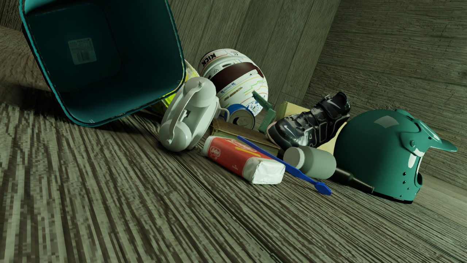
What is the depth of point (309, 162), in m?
0.64
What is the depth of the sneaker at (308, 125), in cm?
77.0
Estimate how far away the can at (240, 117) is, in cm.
96.2
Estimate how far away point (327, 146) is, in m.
0.96
